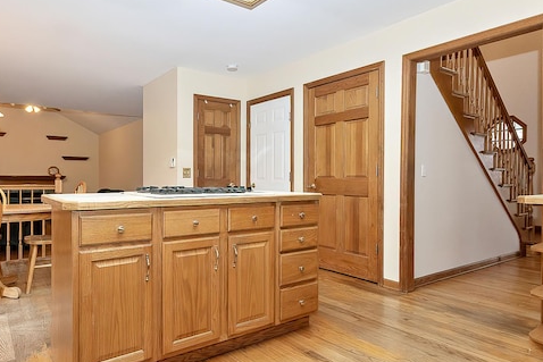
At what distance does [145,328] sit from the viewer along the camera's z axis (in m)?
1.78

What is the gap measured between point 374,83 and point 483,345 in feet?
7.40

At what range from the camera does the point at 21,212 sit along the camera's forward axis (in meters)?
3.00

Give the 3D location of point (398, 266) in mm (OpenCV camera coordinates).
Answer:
(1094, 739, 3427)

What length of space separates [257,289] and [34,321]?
159 centimetres

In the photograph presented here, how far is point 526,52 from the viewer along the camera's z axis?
6007 millimetres

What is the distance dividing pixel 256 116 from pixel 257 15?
1.93m

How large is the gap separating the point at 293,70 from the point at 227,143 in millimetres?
1299

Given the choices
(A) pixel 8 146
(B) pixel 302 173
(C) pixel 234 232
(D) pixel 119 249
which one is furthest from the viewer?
(A) pixel 8 146

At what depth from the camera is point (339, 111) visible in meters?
3.92

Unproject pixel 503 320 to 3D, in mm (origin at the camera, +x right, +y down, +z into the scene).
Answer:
(1597, 962, 2805)

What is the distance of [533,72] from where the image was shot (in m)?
6.41

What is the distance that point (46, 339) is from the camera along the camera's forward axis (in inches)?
86.9

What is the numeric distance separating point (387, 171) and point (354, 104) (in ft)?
2.48

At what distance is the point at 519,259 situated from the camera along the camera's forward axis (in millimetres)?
4822

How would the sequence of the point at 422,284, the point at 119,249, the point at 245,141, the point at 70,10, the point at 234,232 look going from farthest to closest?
1. the point at 245,141
2. the point at 422,284
3. the point at 70,10
4. the point at 234,232
5. the point at 119,249

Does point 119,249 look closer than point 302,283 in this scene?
Yes

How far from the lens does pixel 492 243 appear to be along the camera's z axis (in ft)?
14.8

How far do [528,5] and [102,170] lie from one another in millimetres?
9705

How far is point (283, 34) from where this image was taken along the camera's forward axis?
11.7 feet

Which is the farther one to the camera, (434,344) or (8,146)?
(8,146)

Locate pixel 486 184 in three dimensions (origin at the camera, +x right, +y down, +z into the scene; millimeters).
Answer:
(2408, 29, 4471)

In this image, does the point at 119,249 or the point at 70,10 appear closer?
the point at 119,249
